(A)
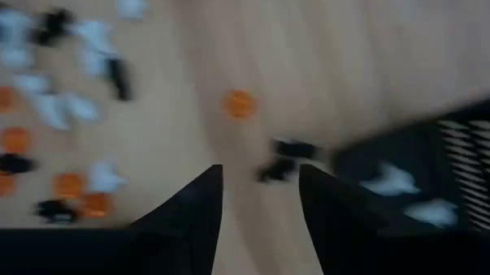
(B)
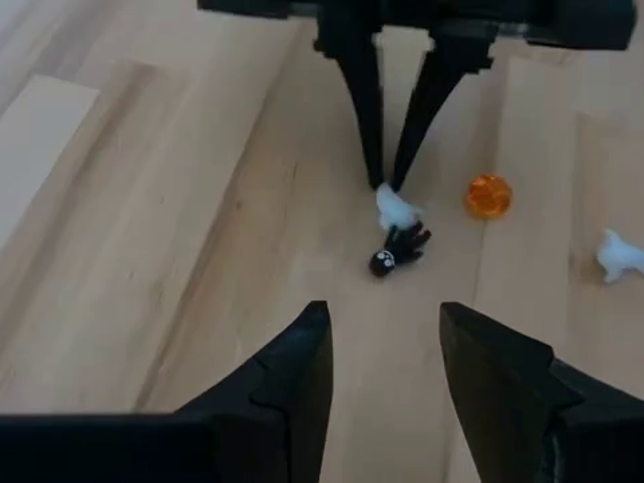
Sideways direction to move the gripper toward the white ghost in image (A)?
right

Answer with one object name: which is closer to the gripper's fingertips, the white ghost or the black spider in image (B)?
the black spider

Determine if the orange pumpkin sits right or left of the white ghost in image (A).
left

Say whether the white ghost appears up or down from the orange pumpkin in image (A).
down

